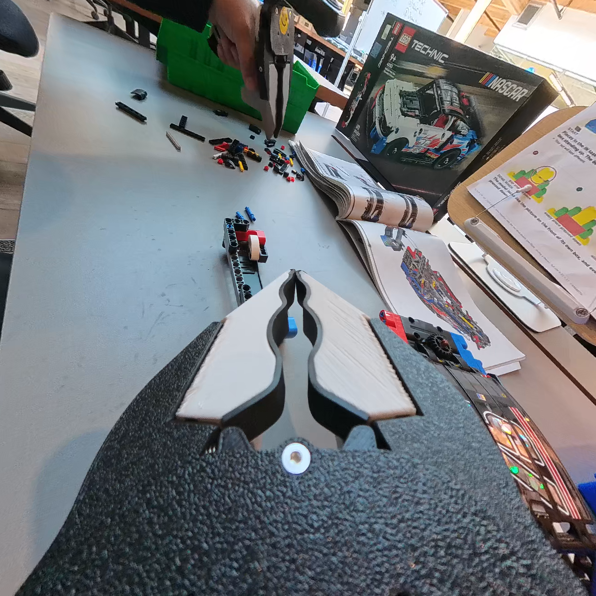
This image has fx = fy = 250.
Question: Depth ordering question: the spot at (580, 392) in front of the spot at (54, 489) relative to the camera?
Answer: No

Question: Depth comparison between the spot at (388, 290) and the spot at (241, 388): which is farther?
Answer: The spot at (388, 290) is the farther one.

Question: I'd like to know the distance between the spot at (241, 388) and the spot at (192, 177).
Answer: It comes to 0.312 metres.

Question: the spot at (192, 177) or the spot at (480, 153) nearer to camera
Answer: Going with the spot at (192, 177).

